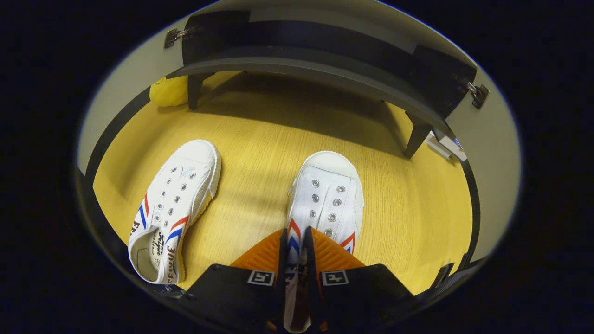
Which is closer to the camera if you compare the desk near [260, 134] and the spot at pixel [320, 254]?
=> the spot at pixel [320, 254]
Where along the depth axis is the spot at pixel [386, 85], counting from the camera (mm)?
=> 152 mm
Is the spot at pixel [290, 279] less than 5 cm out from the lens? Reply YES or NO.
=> NO
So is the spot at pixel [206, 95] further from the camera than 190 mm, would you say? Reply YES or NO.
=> YES
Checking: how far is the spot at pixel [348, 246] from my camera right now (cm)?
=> 12.0 cm
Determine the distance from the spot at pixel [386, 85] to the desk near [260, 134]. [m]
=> 0.211 m
